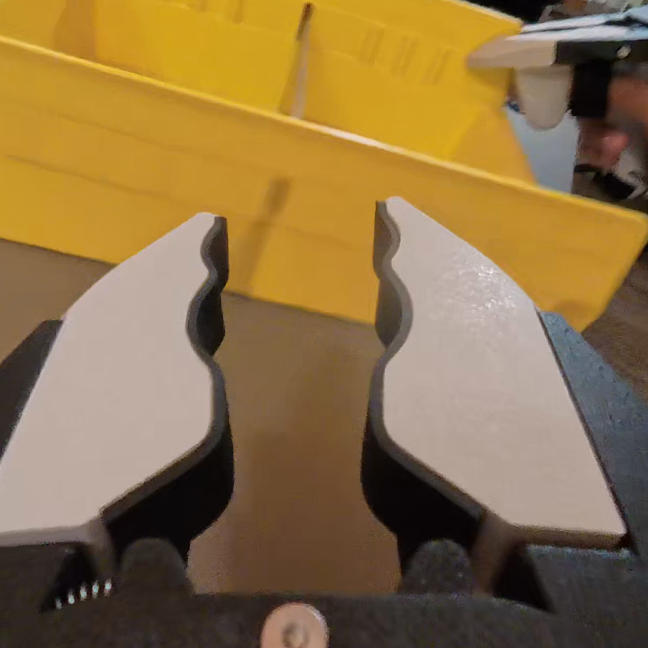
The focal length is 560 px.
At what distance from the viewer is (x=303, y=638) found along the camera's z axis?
0.184 ft

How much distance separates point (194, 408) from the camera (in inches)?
3.09

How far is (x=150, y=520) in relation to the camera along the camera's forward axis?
0.070 meters

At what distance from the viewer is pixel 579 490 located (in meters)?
0.071

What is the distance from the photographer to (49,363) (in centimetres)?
8.4

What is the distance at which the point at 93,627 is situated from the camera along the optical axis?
54mm

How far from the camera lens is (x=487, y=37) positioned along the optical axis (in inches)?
13.81

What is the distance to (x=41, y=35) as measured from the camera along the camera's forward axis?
26.9 centimetres

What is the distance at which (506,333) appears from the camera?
0.299ft
